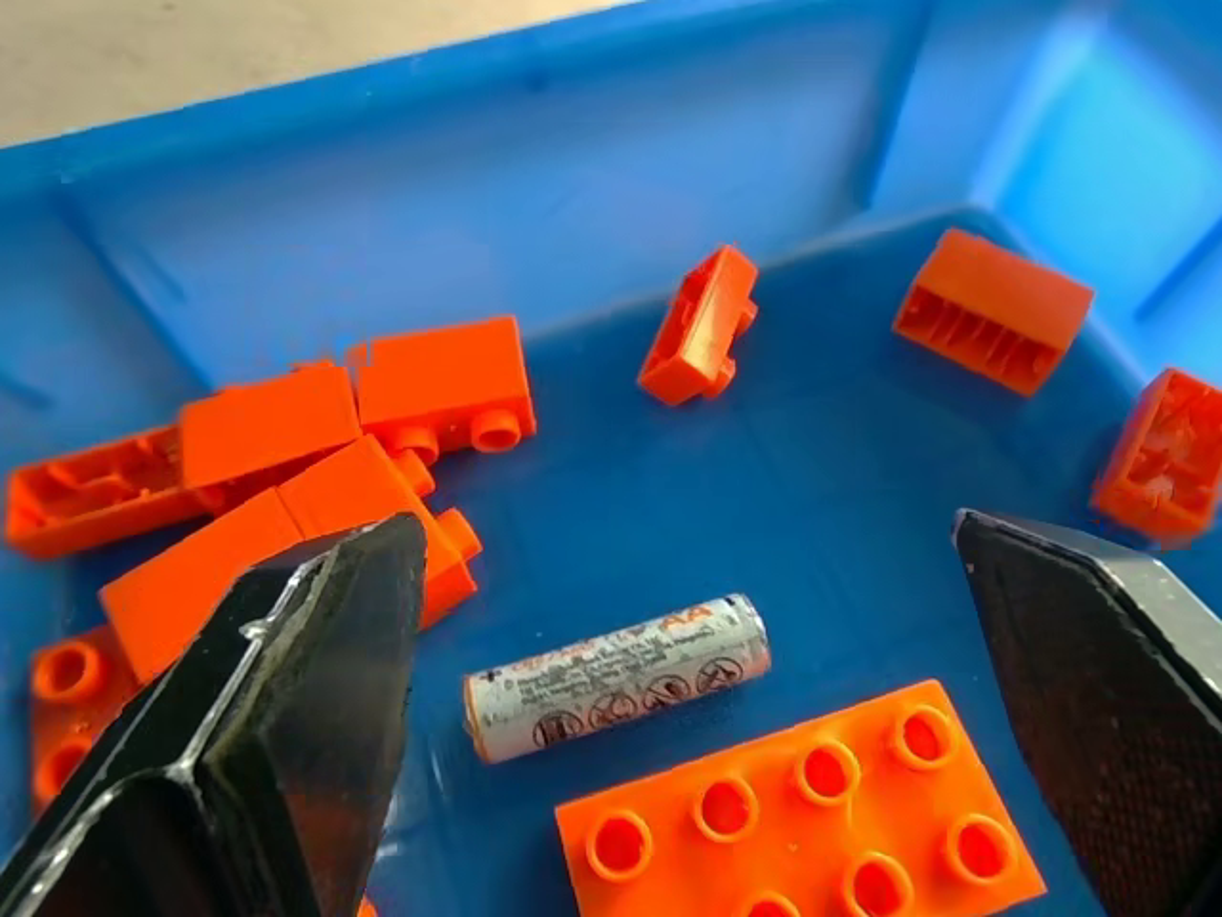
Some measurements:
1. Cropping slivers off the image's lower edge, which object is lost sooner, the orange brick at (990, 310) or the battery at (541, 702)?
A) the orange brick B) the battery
B)
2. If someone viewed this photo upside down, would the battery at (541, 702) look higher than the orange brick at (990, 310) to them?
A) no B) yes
B)
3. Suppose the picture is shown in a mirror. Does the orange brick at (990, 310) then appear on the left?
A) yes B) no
A)
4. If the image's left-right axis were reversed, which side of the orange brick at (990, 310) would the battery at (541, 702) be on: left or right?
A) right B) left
A)
